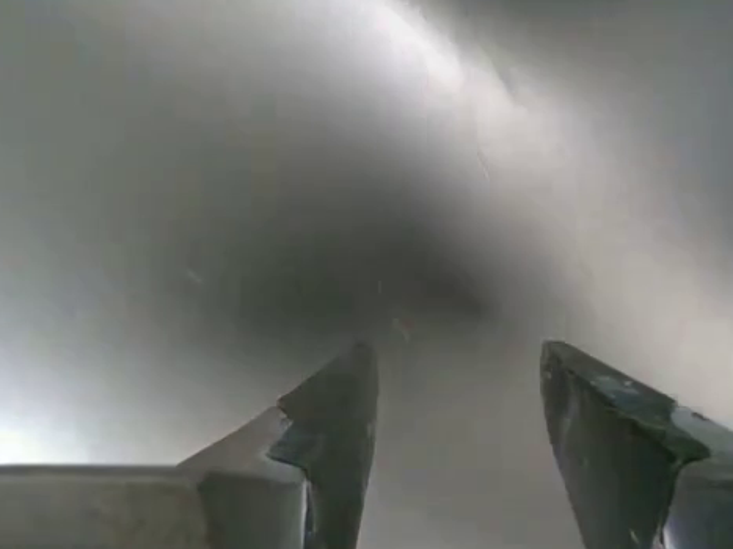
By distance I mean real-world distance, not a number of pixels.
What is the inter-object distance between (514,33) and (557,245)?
0.05m

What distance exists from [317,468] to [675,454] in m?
0.04

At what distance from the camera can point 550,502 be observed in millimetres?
141

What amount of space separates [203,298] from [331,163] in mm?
46

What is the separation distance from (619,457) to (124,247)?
115 millimetres

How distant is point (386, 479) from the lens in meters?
0.14

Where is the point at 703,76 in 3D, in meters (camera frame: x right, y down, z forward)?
(0.084, -0.049, 0.119)

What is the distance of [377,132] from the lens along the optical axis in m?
0.12

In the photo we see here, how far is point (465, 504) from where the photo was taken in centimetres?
14.1

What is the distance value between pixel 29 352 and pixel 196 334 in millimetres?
41

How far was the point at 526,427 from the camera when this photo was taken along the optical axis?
13.6 centimetres

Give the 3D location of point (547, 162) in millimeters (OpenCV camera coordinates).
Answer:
(45, -28, 123)

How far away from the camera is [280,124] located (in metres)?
0.12

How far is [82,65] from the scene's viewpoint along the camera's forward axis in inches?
4.69

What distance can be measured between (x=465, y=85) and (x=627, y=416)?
0.08m

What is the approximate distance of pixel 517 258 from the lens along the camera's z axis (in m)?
0.13

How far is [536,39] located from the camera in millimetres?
118

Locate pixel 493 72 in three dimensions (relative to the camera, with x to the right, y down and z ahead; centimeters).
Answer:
(3.0, -4.8, 11.9)
